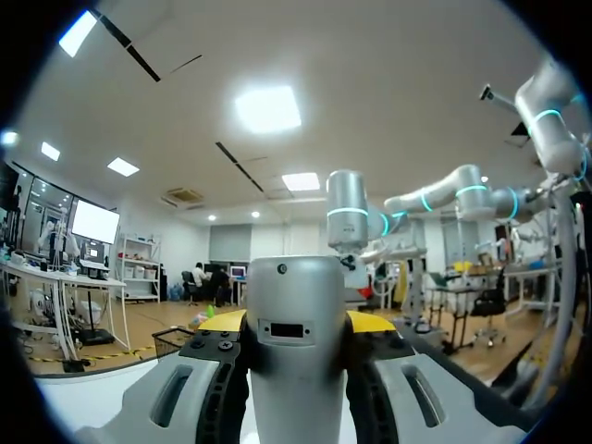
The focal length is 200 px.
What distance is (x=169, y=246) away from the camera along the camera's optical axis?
4.471m

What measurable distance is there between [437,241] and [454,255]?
0.644 metres

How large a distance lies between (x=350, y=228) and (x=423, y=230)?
512.9 centimetres

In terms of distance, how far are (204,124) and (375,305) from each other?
4.975 meters

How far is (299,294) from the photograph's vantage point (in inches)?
3.09

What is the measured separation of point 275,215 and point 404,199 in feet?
14.796

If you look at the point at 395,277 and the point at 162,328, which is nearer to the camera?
the point at 162,328

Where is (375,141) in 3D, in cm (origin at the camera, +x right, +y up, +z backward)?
(101.2, 119.6, -234.2)

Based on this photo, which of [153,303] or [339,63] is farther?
[153,303]

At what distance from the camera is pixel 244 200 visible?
4.361 meters

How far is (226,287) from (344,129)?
445.9 centimetres

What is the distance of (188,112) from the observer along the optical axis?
5.579ft

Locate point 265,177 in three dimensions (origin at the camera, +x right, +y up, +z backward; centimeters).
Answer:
(-63.5, 92.2, -337.2)

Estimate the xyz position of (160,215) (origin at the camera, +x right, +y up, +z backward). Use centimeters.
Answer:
(-375.6, 34.6, -427.7)

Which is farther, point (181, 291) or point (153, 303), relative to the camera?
point (181, 291)

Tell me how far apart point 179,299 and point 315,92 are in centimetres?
553.1

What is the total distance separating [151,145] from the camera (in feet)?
6.864

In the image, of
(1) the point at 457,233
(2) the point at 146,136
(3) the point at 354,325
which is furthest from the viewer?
(1) the point at 457,233

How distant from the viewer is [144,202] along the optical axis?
3.811 m

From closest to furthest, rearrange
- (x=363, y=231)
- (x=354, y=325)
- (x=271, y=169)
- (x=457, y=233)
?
(x=354, y=325), (x=363, y=231), (x=271, y=169), (x=457, y=233)

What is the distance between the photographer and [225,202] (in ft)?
14.424

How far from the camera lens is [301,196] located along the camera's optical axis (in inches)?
165.08

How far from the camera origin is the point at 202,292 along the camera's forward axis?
175.75 inches
